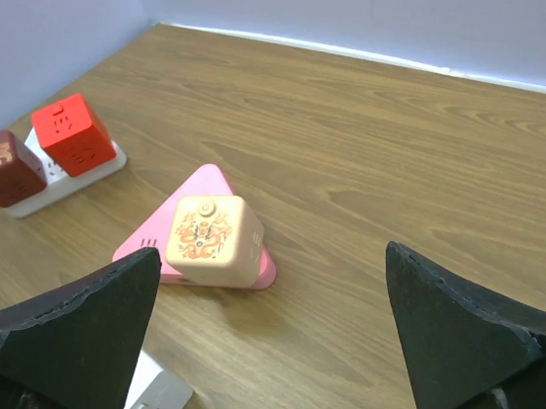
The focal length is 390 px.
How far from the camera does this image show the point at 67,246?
1.409 feet

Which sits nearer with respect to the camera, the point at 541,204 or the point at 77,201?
the point at 541,204

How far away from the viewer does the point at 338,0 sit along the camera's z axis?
52.9 centimetres

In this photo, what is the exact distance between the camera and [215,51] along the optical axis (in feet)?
2.127

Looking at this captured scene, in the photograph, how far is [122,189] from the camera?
472mm

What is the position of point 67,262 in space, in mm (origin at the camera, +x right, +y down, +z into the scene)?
(-215, 61, 414)

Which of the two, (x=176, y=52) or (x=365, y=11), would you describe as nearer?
(x=365, y=11)

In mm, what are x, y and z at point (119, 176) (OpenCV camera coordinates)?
(-191, -35, 489)

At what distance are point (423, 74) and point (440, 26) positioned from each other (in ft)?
0.191

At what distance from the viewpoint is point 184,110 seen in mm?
554

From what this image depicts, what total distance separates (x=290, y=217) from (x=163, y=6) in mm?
605

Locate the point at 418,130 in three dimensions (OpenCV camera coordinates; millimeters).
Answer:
(161, -81, 426)

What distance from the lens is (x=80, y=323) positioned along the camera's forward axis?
9.5 cm

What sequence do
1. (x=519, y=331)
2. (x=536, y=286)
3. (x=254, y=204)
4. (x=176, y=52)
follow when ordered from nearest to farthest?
(x=519, y=331) → (x=536, y=286) → (x=254, y=204) → (x=176, y=52)

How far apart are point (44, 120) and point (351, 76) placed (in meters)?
0.375

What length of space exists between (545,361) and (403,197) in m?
0.330

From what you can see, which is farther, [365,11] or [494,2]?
[365,11]

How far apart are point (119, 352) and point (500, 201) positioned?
13.56 inches

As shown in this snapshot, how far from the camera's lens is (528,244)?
0.313 metres

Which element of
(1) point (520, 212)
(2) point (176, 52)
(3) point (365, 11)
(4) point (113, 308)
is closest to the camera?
(4) point (113, 308)

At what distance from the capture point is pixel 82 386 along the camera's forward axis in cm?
9.6

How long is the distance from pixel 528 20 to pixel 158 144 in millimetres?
451

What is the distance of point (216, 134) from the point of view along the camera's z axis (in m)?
0.500
